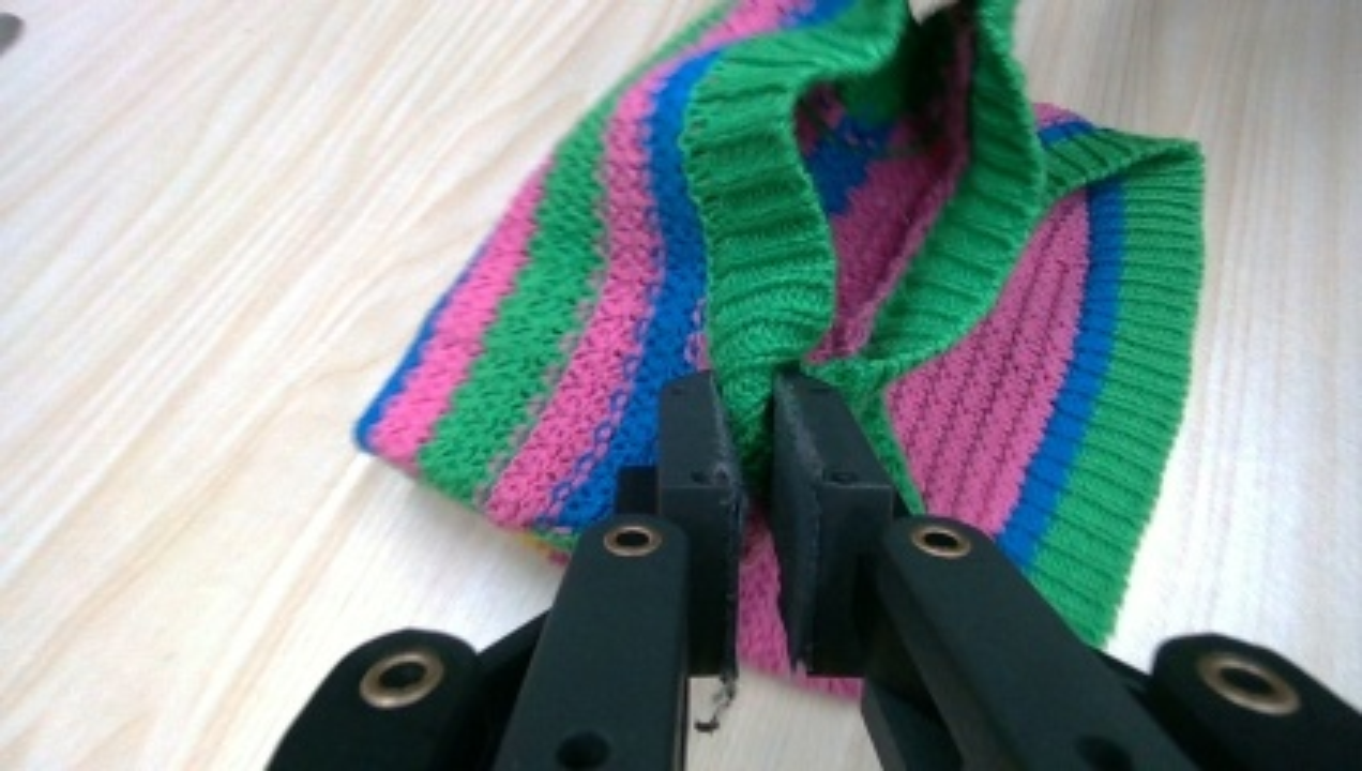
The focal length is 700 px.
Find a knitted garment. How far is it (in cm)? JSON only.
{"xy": [814, 203], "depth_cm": 10.2}
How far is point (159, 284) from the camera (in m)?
0.20
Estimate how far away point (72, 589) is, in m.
0.16
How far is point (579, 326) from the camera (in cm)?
12.9
